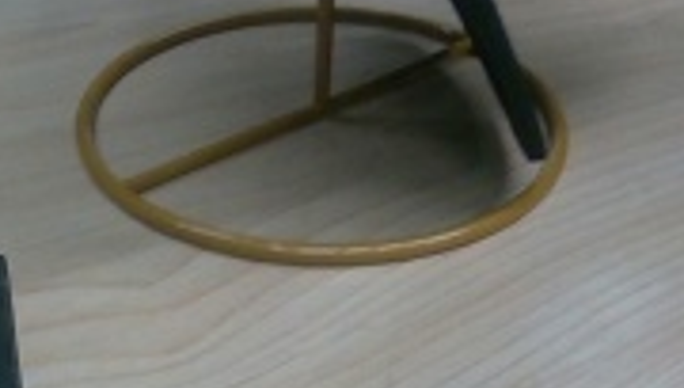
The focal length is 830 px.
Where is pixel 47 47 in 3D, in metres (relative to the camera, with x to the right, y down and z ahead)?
(-0.112, -0.055, 0.319)

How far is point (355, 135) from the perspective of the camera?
0.27 m

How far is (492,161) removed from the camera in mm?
260

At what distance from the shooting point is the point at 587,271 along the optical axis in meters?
0.22

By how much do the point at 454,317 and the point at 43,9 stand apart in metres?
0.24

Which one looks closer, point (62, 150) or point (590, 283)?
point (590, 283)

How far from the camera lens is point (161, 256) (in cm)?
21.8

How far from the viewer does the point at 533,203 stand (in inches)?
9.42

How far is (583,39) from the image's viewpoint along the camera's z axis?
338mm

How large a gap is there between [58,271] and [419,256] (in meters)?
0.09

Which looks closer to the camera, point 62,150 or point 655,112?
point 62,150

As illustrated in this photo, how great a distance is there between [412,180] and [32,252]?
110mm

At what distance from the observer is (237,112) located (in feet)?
0.92

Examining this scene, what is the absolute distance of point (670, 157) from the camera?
0.27 meters

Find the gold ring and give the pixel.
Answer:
(321,135)

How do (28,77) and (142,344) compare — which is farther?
(28,77)

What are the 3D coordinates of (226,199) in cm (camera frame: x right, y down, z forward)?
(-3.3, 0.2, 23.9)

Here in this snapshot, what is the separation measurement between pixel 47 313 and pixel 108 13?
0.18m
